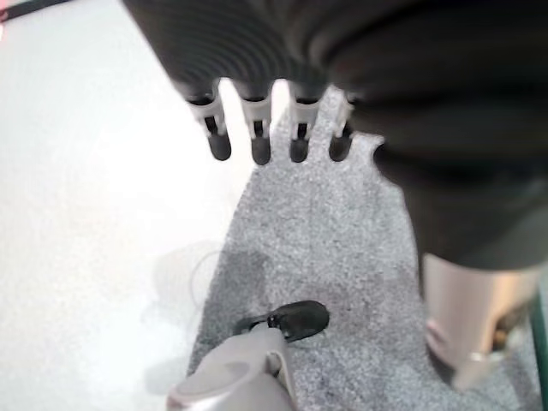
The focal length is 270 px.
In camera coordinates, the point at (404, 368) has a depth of 545 mm.
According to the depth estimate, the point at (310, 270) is 608 mm from the camera.
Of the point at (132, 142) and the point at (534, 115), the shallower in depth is the point at (534, 115).
